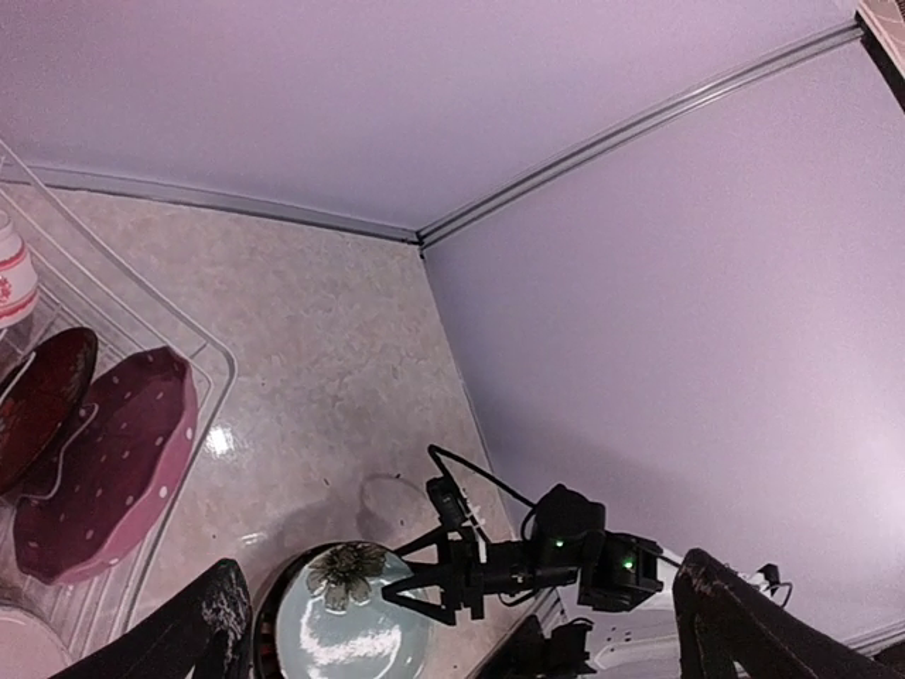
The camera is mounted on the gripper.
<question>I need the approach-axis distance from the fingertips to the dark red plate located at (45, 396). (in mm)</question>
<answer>160 mm.</answer>
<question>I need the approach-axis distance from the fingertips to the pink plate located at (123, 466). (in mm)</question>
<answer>Something like 140 mm.</answer>
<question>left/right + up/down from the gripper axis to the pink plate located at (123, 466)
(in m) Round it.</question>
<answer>In the gripper's own frame, pointing the fingers straight at the pink plate located at (123, 466) calls for a shift of 0.21 m left and 0.10 m down.</answer>
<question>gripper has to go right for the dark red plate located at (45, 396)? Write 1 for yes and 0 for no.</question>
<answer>0</answer>
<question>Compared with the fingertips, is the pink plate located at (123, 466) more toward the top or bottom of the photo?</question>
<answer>The pink plate located at (123, 466) is closer to the top edge than the fingertips.</answer>
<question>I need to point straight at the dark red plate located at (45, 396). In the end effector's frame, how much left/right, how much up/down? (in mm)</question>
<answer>To center the dark red plate located at (45, 396) on the tool axis, the gripper moves 284 mm left and 65 mm down.</answer>
